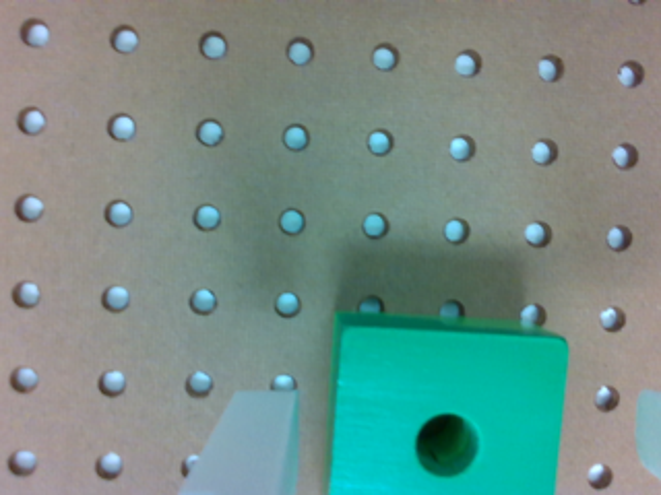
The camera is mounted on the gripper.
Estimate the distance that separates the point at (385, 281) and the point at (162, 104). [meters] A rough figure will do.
0.08 meters

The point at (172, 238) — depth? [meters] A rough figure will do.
0.19 meters

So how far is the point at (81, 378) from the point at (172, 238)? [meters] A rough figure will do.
0.05 meters

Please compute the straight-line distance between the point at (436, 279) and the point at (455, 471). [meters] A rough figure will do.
0.06 meters

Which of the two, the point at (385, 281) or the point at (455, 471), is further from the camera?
the point at (385, 281)

